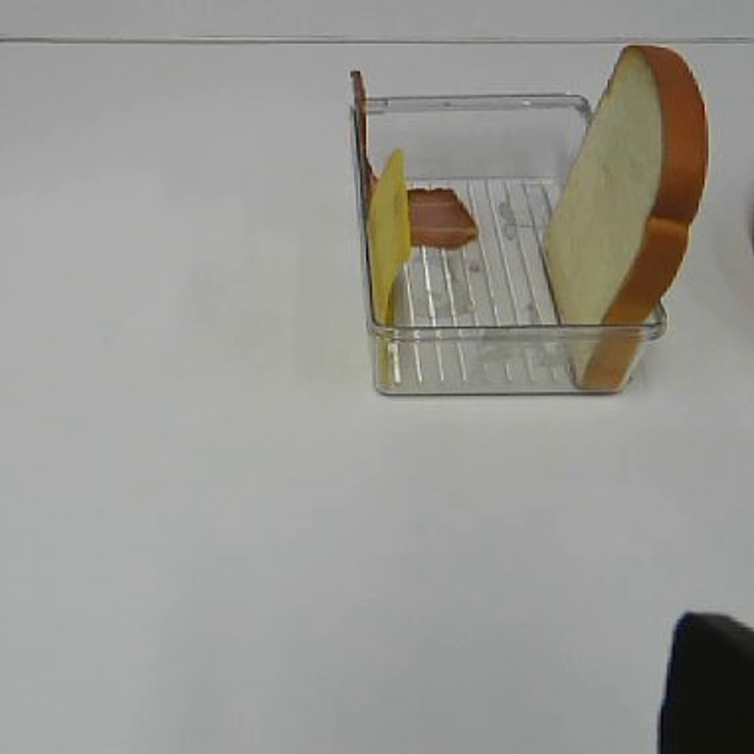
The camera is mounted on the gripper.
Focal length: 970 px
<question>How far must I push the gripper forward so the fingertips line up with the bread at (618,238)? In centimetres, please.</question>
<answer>33.5 cm</answer>
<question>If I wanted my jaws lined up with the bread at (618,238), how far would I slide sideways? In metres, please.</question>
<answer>0.157 m to the right</answer>
